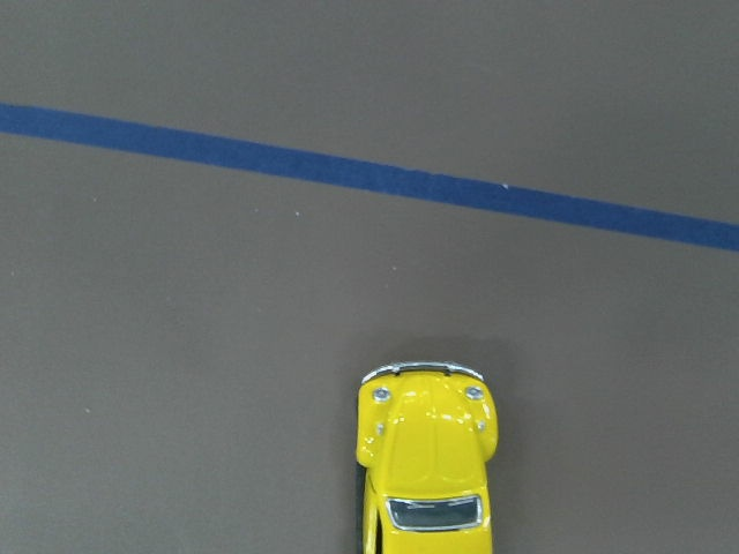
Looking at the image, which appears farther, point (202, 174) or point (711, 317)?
point (711, 317)

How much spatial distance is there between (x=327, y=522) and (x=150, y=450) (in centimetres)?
7.1

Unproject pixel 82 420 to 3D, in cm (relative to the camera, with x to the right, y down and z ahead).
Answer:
(-10.4, 5.1, 19.3)

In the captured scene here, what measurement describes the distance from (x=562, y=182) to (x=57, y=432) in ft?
0.68

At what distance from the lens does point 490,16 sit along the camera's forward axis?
19.3cm

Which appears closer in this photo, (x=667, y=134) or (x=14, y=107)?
(x=14, y=107)

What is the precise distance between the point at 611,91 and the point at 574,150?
0.087 feet

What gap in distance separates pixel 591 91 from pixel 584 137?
0.057 ft

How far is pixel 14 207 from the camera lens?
0.18 meters

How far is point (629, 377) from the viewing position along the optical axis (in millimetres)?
210

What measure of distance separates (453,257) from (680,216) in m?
0.09

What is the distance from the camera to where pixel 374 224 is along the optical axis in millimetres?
195

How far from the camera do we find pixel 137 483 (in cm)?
19.7

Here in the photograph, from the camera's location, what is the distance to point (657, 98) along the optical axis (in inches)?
8.06

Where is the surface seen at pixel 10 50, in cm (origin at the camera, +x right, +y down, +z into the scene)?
(-12.3, -7.8, 18.2)

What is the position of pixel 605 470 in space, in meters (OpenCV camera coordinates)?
(0.093, 0.076, 0.212)

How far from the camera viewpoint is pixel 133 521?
0.650 feet

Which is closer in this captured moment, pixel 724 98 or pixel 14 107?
pixel 14 107

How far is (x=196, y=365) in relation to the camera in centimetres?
19.4

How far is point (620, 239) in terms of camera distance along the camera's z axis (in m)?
0.21

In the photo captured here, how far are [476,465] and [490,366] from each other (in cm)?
4.3
